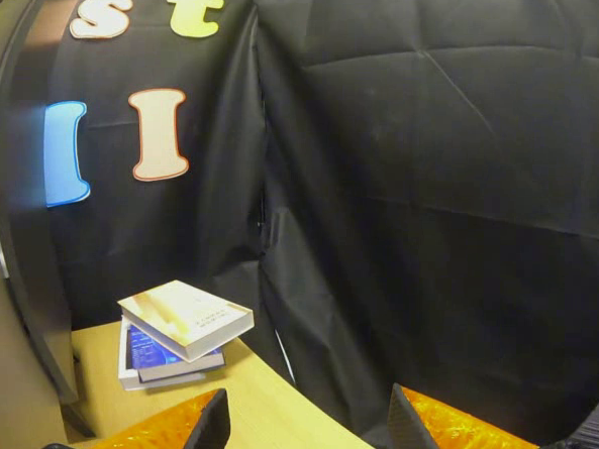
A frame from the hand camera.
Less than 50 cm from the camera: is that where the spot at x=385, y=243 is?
Nope.
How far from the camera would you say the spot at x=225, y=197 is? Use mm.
918 mm.
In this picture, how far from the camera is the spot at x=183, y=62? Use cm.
79.0 cm.
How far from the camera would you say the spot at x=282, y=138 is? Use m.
0.856 m.
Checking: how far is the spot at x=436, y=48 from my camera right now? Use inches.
20.5 in.
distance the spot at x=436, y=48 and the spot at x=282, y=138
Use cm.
48.6 cm.
